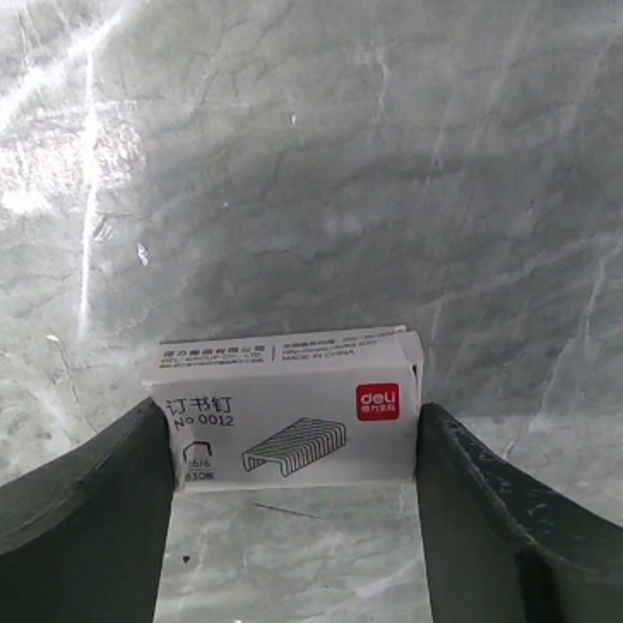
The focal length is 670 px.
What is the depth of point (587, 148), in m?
0.122
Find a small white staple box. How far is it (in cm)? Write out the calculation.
Position in the image: (302, 408)
Edge pixels: (166, 416), (419, 403)
Size in the image = sqrt((419 - 166)**2 + (416 - 403)**2) = 253 px
Actual size ~ 5.1 cm
Depth = focal length * actual size / size in the image = 670 * 5.1 / 253 = 13.5 cm
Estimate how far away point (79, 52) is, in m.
0.112
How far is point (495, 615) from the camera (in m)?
0.080
